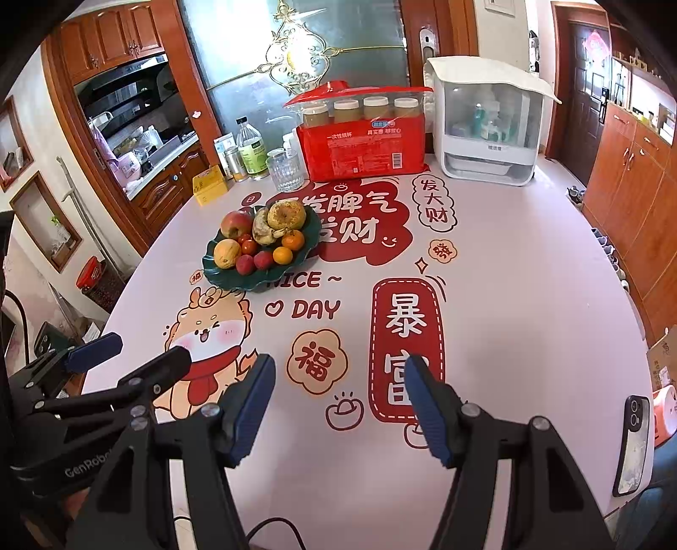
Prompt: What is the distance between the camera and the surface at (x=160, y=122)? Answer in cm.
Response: 149.9

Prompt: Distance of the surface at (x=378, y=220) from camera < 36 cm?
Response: no

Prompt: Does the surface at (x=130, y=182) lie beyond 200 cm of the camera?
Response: no

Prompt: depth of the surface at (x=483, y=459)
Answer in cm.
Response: 5.6

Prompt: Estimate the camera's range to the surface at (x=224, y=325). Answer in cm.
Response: 38.4

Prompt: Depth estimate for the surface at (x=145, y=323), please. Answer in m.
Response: 0.419

